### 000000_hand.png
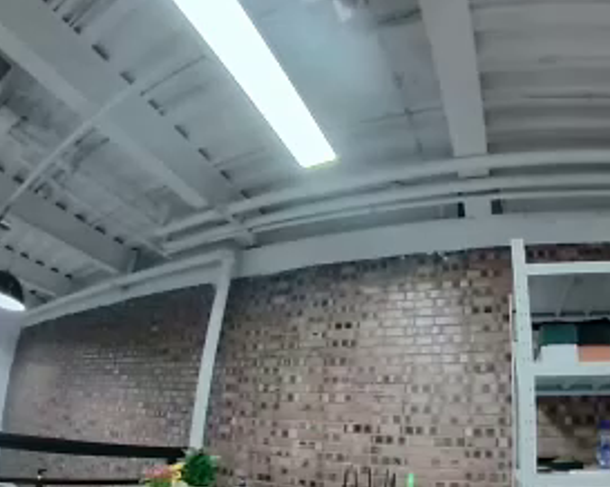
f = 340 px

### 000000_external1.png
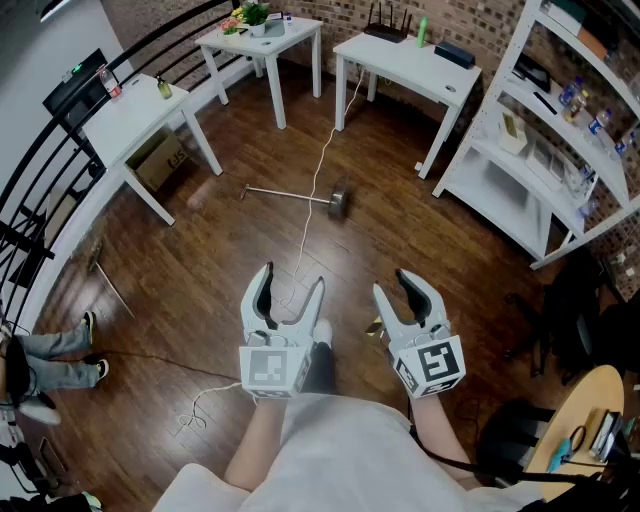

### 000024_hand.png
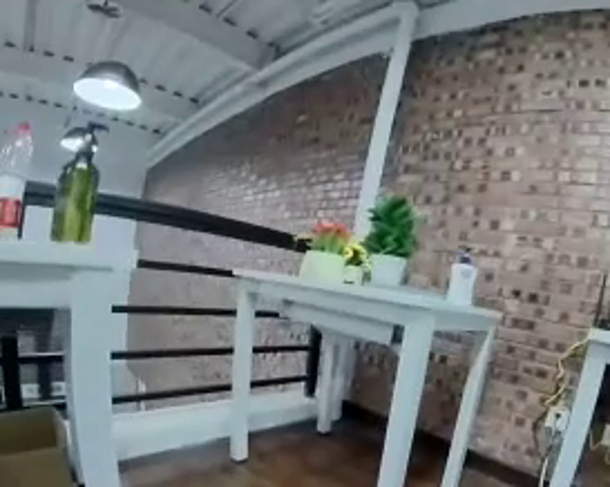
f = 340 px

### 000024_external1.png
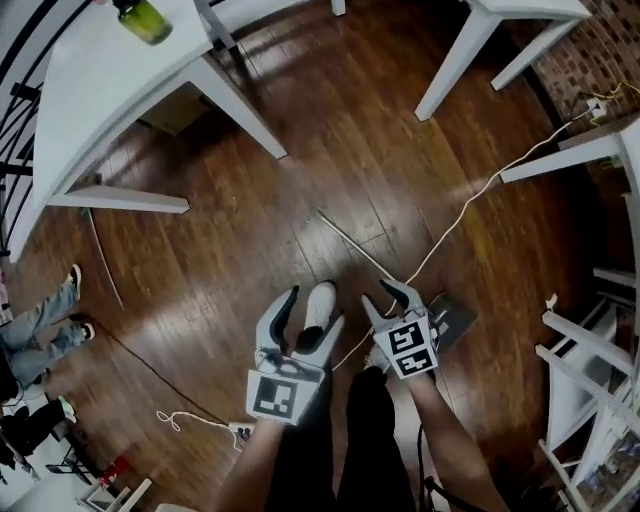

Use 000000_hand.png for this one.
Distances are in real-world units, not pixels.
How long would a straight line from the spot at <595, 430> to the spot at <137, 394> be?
Roughly 369 centimetres
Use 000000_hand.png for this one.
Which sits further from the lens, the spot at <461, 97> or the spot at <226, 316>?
The spot at <226, 316>
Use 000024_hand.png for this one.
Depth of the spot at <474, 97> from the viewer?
Roughly 166 centimetres
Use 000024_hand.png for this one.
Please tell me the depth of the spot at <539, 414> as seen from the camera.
Roughly 102 centimetres
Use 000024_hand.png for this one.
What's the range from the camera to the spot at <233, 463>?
Roughly 121 centimetres
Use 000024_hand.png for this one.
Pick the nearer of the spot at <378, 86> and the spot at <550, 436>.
The spot at <550, 436>
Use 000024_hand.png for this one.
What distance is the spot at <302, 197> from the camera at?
Roughly 260 centimetres
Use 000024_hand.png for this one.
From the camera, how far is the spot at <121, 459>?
Roughly 117 centimetres
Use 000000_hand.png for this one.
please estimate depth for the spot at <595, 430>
Roughly 108 centimetres
